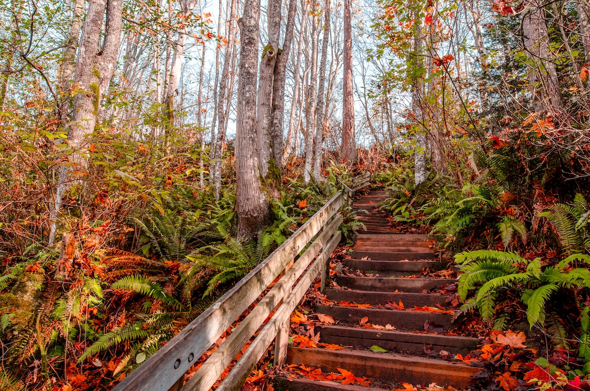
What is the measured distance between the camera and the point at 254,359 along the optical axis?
2.67 meters

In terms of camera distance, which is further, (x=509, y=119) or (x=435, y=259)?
(x=435, y=259)

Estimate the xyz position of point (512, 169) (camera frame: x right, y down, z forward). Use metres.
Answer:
(3.05, -0.36, 4.36)

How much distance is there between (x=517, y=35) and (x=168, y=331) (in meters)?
6.15

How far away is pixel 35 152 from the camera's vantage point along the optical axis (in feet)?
12.3

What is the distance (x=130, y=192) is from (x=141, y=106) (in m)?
3.57

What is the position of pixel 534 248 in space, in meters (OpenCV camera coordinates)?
(3.04, 0.67, 3.96)

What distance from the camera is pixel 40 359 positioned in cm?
386

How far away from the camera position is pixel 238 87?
6.18m

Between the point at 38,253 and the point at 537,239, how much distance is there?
6734 mm

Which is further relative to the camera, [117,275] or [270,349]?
[117,275]

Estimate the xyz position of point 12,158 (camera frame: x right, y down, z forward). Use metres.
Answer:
(-3.20, -0.42, 3.52)

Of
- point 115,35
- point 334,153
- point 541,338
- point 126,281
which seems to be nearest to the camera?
point 541,338

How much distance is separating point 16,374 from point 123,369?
126 centimetres

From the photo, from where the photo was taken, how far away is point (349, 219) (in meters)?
7.69

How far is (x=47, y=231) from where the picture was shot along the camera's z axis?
15.7 ft

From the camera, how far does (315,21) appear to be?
1261 centimetres

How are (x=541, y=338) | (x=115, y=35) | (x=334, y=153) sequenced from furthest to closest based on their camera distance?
(x=334, y=153)
(x=115, y=35)
(x=541, y=338)

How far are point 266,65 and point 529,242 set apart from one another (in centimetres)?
595

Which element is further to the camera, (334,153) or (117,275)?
(334,153)

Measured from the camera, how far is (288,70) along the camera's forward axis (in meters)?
22.5

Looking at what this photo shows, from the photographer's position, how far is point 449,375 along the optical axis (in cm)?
287

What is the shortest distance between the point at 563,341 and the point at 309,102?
9.40 meters
